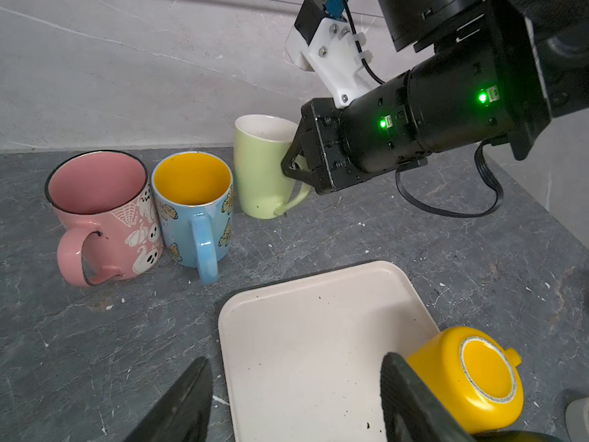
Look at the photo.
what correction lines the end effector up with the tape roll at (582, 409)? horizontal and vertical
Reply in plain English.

To aim the arm at the tape roll at (582, 409), jog it 33.7 centimeters right and 25.2 centimeters down.

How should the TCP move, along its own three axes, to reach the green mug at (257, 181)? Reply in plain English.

The fingertips will meet the green mug at (257, 181) after a gripper-frame move of 4.2 centimeters left, 2.3 centimeters down and 23.9 centimeters forward.

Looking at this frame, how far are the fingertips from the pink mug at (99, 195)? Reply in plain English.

The pink mug at (99, 195) sits 32.1 centimeters from the gripper's fingertips.

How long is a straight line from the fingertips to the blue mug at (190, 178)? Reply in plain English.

From the end effector fingertips to the blue mug at (190, 178) it is 29.9 centimeters.

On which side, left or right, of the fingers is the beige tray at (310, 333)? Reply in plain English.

Relative to the end effector, the beige tray at (310, 333) falls on the right.

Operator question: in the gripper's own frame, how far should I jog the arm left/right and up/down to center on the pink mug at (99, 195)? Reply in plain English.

The sideways and vertical offset from the gripper's axis to the pink mug at (99, 195) is 21.9 centimeters left and 3.5 centimeters down.

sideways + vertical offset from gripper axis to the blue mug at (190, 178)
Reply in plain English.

In the gripper frame, pointing the fingers straight at the blue mug at (190, 178) calls for a shift of 12.8 centimeters left and 3.0 centimeters down.

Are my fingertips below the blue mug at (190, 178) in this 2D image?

Yes.

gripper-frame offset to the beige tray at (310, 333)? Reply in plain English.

The hand-frame displacement from the fingertips to the beige tray at (310, 333) is 1.8 centimeters right, 18.4 centimeters down and 18.2 centimeters forward.

